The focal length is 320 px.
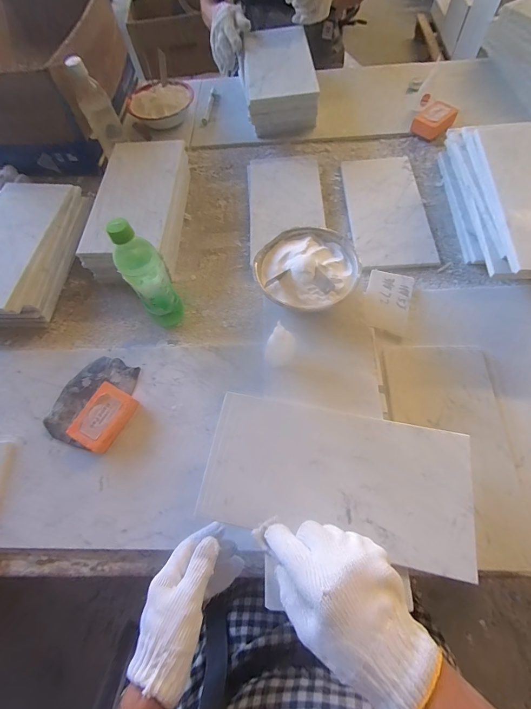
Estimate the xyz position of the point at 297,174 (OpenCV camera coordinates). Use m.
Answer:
(0.069, -0.396, 0.696)

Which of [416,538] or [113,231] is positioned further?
[113,231]

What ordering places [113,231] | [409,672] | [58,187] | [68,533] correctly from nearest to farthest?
1. [409,672]
2. [113,231]
3. [68,533]
4. [58,187]

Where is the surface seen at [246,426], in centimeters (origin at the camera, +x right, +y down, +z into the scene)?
(-2.4, 9.1, 40.0)

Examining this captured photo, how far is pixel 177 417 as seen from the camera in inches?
19.71

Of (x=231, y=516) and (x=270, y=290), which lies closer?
(x=231, y=516)

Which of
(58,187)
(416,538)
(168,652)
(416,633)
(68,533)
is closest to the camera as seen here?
(416,633)

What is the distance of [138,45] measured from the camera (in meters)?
1.403

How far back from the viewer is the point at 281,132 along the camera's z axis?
734 millimetres

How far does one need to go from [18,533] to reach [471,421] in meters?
0.665

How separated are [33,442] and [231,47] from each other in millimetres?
964

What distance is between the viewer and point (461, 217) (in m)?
0.612

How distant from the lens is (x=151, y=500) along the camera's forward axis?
0.451 meters

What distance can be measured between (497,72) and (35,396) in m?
1.245

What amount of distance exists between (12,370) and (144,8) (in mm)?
1660

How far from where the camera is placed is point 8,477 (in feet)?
1.548

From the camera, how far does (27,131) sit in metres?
0.667

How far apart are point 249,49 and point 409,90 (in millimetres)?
416

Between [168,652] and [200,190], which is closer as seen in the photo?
[168,652]

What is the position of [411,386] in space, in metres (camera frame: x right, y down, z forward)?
(0.227, 0.050, 0.492)

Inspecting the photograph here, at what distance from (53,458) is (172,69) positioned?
1882mm

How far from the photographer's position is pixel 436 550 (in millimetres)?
338

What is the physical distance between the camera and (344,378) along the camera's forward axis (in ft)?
1.393
